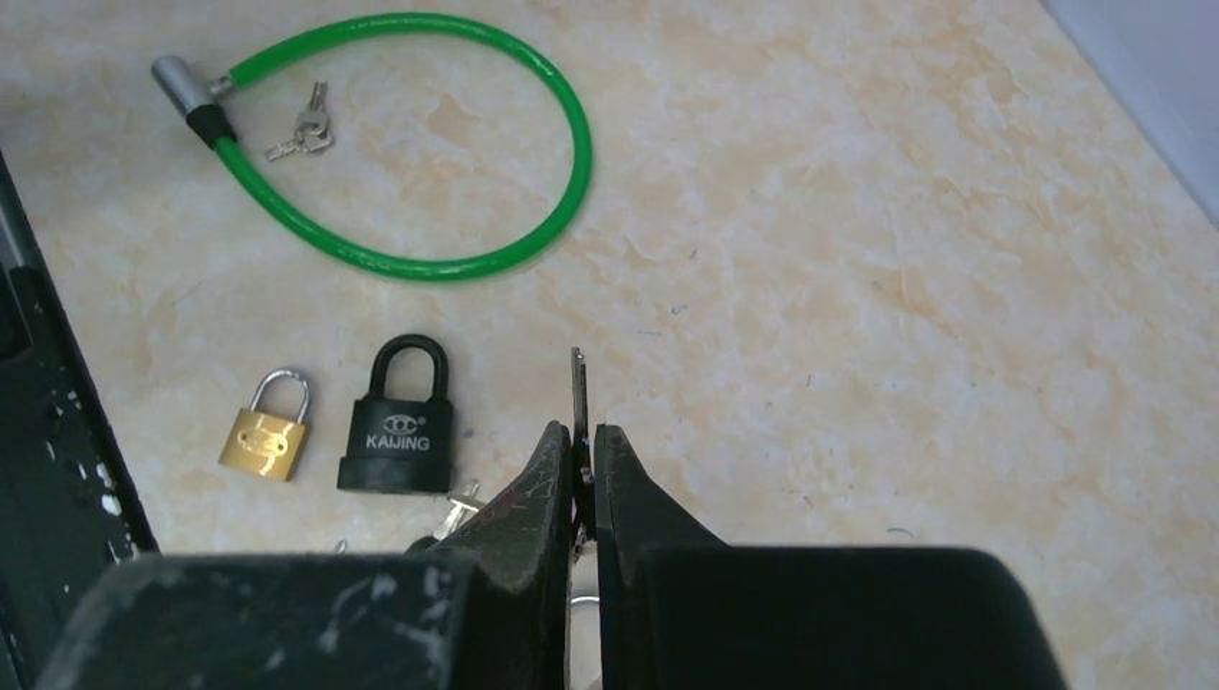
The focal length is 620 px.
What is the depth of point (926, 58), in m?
0.458
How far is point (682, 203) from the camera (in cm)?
40.2
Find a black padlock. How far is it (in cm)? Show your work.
Location: (396, 460)
Opposite edges: (393, 491), (402, 335)
Size in pixels = sqrt((402 - 393)**2 + (491 - 335)**2) = 156 px
Real size ~ 8.7 cm
Depth = focal length * real size / size in pixels = 620 * 8.7 / 156 = 34.6 cm
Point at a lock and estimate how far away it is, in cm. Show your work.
Location: (265, 442)
Opposite edges: (254, 472), (289, 368)
Size in pixels = sqrt((289 - 254)**2 + (472 - 368)**2) = 110 px
Real size ~ 5.8 cm
Depth = focal length * real size / size in pixels = 620 * 5.8 / 110 = 32.7 cm
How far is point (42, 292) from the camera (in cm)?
34.2
